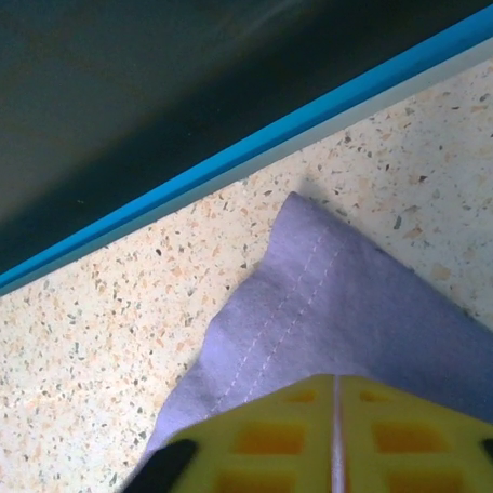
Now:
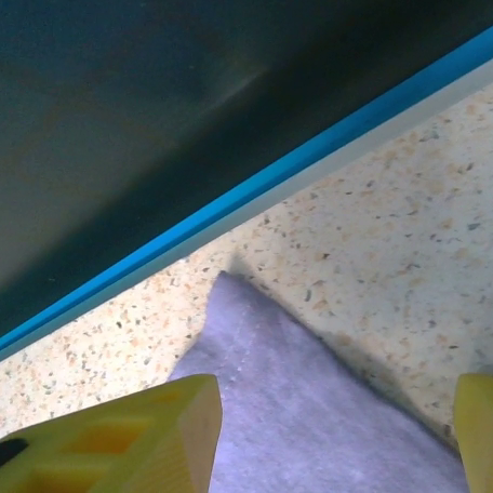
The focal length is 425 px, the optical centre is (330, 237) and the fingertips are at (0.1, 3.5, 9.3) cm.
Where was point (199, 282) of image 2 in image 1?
[259, 207]
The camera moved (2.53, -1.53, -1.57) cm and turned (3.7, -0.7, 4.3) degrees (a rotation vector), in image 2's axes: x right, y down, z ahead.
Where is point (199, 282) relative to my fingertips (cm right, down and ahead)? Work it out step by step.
Same point in image 1: (259, 207)
Lens distortion: small
Corrected for the turn = (259, 207) rotated by (-3.7, 0.7, -4.3) degrees = (263, 240)
Parallax in x = 263 - 199 = 64 px
Pixels from centre = 263 - 330 = -67 px
Depth = (focal length × move right - pixels from centre × move ahead) / parallax = (425 × 2.53 - (-67) × (-1.57)) / 64 = (1075.25 - 105.19) / 64 = 970.06 / 64 = 15.2 cm
Right of the camera = (x - centre x) × depth / focal length = (199 - 330) × 15.2 / 425 = -4.7 cm
Down from the camera = (y - centre y) × depth / focal length = (282 - 237) × 15.2 / 425 = 1.6 cm
Offset = (right, down, depth) - fingertips = (-4.7, 1.6, 15.2) - (0.1, 3.5, 9.3) = (-4.8, -1.9, 5.9) cm
Would closing now pinch that exact spot? no
